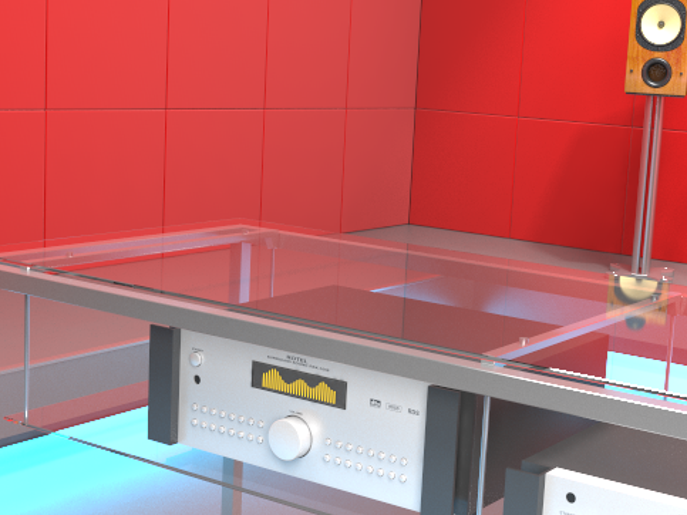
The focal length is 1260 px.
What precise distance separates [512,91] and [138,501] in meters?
2.89

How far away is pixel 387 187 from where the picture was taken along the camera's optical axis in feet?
17.4

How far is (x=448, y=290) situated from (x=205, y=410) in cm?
32

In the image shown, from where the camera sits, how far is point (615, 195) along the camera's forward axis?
488 centimetres

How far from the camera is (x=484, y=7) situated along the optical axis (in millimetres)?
5141

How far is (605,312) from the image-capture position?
145 centimetres

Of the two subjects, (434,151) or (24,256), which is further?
(434,151)

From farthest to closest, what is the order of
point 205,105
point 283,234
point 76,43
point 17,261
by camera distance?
point 205,105
point 76,43
point 283,234
point 17,261

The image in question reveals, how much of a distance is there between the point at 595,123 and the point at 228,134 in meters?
1.46

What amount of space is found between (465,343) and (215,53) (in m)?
3.24

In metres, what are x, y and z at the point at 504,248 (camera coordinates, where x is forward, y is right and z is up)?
(4.91, 0.63, 0.04)

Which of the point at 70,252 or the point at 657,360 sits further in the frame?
the point at 70,252

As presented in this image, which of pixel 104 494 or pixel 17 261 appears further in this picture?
pixel 104 494

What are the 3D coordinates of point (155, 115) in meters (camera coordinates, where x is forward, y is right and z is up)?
(4.16, -0.61, 0.46)

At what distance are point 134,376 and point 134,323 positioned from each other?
23 centimetres

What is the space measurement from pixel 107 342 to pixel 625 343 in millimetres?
1985

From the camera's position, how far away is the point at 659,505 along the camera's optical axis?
3.83 feet

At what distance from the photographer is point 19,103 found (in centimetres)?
371

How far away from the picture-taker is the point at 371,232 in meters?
5.16

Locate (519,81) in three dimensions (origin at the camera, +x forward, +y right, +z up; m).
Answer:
(5.08, 0.72, 0.71)

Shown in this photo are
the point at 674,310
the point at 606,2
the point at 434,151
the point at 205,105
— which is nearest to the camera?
the point at 674,310

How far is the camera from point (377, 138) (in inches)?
204

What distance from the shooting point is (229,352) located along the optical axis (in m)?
1.47
